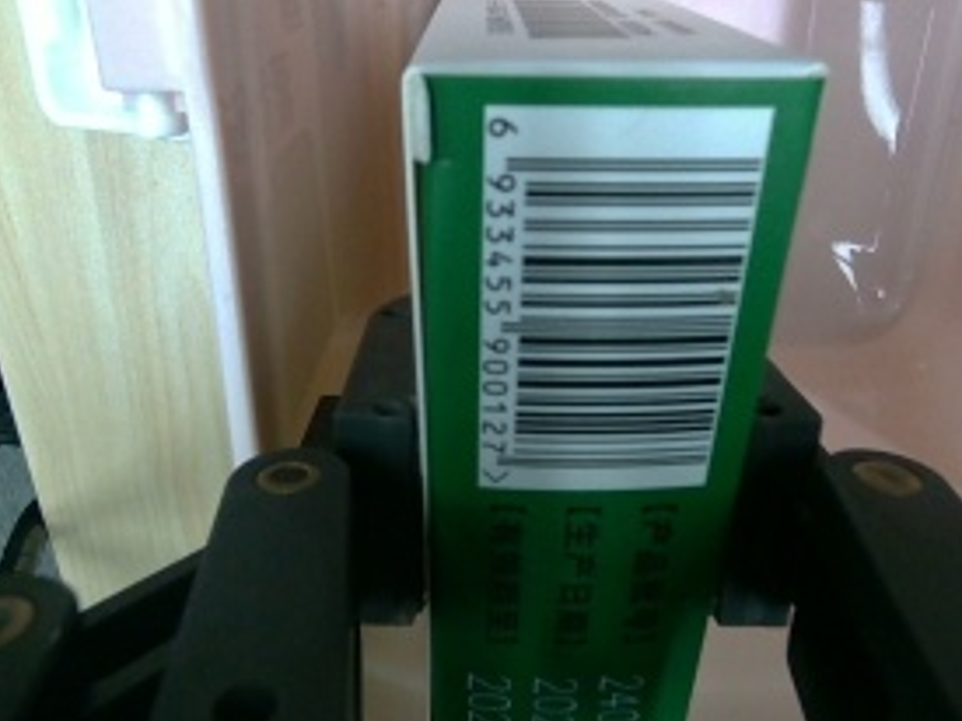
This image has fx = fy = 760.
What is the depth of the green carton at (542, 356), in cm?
6.7
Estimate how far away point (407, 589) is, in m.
0.081
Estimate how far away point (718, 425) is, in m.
0.068
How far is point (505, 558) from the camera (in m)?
0.072
